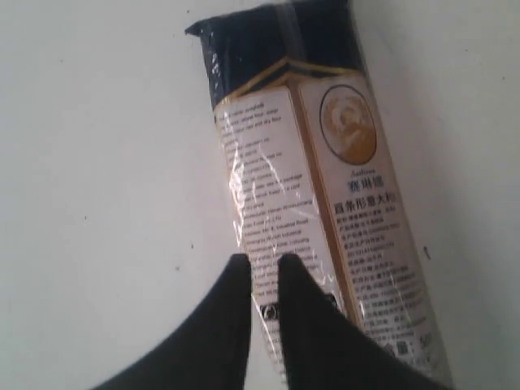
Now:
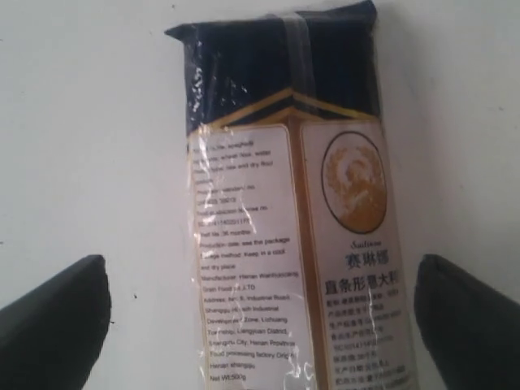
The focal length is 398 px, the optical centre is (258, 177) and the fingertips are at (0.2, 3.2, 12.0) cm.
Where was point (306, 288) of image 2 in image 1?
[319, 211]
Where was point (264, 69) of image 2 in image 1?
[264, 45]
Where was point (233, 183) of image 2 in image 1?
[253, 138]
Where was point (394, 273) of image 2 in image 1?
[390, 194]
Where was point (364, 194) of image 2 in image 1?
[356, 133]
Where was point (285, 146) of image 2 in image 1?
[289, 103]
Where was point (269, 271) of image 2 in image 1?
[290, 203]
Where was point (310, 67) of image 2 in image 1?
[300, 39]
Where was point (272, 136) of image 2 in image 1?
[277, 96]
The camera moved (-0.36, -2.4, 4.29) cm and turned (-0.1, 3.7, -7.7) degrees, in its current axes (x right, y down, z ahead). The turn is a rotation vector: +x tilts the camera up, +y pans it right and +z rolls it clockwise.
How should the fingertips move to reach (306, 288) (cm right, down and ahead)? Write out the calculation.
Same point in image 1: (319, 211)
Lens distortion: small
Corrected for the turn = (319, 211) rotated by (0.1, -3.7, 7.7) degrees = (288, 216)
Shift in y = 216 - 288 = -72 px
Pixels from centre = 216 - 177 = 39 px
Depth = (focal length · move down - pixels from centre · move ahead) / shift = (398 · (-2.4) - 39 · 4.29) / (-72) = (-955.2 - 167.31) / (-72) = -1122.51 / (-72) = 15.6 cm
Right of the camera = (x - centre x) · depth / focal length = (306 - 258) · 15.6 / 398 = 1.9 cm
Down from the camera = (y - centre y) · depth / focal length = (288 - 177) · 15.6 / 398 = 4.4 cm
From the fingertips = (right, down, depth) - fingertips = (1.9, 4.4, 15.6) - (0.2, 3.2, 12.0) = (1.7, 1.2, 3.6) cm
Between the fingers? no
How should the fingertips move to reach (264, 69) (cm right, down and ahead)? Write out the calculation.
Same point in image 1: (264, 45)
Lens distortion: small
Corrected for the turn = (264, 45) rotated by (0.1, -3.7, 7.7) degrees = (256, 45)
Shift in y = 45 - 69 = -24 px
Pixels from centre = 45 - 177 = -132 px
Depth = (focal length · move down - pixels from centre · move ahead) / shift = (398 · (-2.4) - (-132) · 4.29) / (-24) = (-955.2 - (-566.28)) / (-24) = -388.92 / (-24) = 16.2 cm
Right of the camera = (x - centre x) · depth / focal length = (264 - 258) · 16.2 / 398 = 0.2 cm
Down from the camera = (y - centre y) · depth / focal length = (69 - 177) · 16.2 / 398 = -4.4 cm
From the fingertips = (right, down, depth) - fingertips = (0.2, -4.4, 16.2) - (0.2, 3.2, 12.0) = (0.0, -7.6, 4.2) cm
Between the fingers? no
